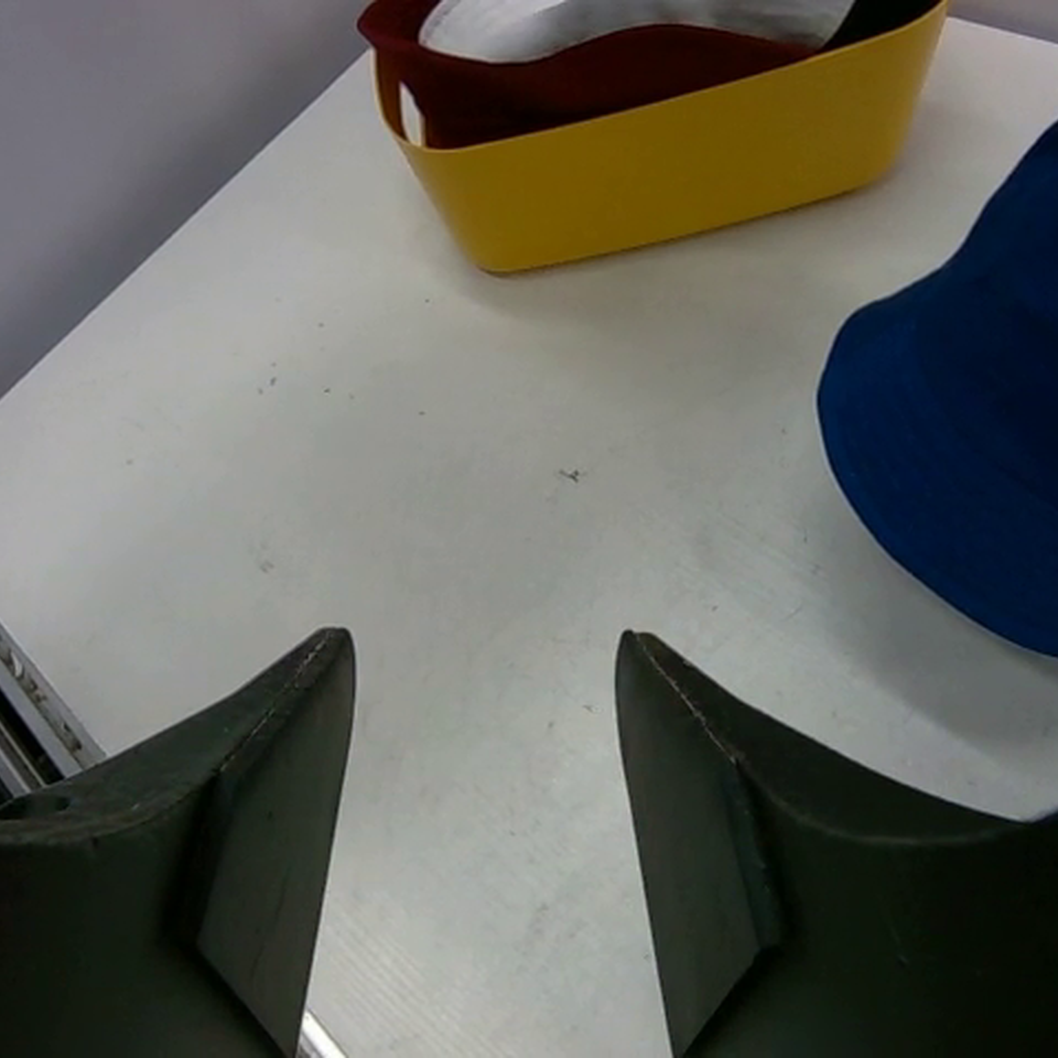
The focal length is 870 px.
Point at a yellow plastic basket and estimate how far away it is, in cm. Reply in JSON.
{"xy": [810, 131], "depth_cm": 45.9}
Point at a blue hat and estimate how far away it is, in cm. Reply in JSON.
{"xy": [1006, 406], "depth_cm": 27.4}
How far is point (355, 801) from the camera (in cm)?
43.7
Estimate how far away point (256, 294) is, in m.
0.619
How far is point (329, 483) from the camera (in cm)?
52.8
